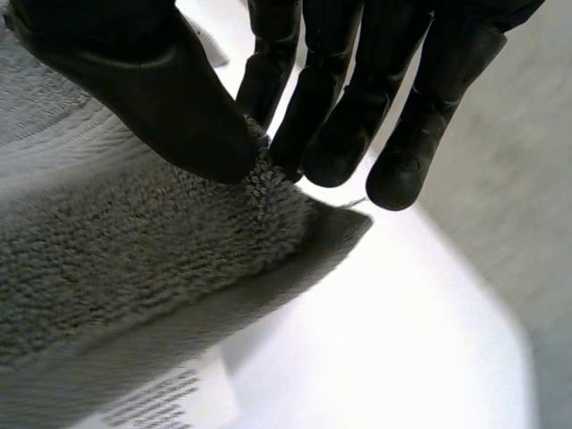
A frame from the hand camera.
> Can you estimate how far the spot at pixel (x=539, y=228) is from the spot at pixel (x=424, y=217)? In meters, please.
0.165 meters
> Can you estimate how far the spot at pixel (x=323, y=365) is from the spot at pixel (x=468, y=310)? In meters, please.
0.323 meters
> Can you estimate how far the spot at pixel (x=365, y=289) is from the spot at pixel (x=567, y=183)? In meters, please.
0.381 meters
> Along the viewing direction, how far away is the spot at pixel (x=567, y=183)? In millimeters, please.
496 millimeters
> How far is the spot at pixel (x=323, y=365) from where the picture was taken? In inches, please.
9.7 inches
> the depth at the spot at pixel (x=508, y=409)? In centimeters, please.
38.9 centimeters
